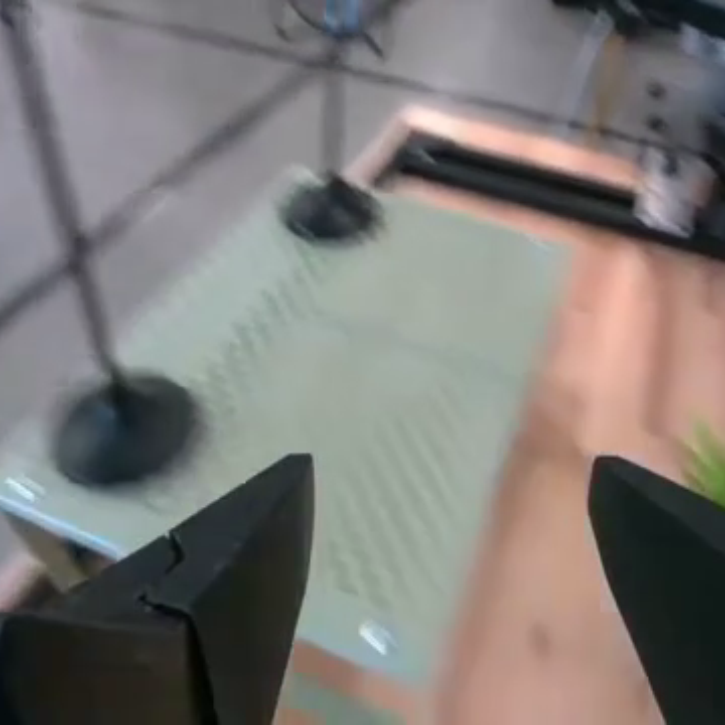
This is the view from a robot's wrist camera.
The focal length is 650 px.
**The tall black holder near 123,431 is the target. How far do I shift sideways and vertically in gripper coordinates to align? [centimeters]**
13.6 left, 7.4 down

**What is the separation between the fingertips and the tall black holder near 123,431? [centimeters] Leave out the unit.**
23.2

